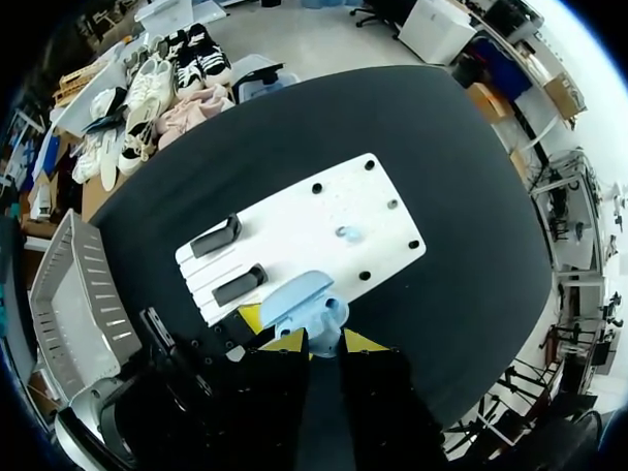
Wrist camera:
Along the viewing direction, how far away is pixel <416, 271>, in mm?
272 mm
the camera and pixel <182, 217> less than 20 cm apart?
No
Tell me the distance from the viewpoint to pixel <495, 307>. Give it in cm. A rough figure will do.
28 cm
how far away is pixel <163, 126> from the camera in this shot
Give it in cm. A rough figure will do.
47 cm
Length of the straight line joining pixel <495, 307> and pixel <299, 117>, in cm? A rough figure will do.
47 cm
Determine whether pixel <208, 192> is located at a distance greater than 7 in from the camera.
Yes
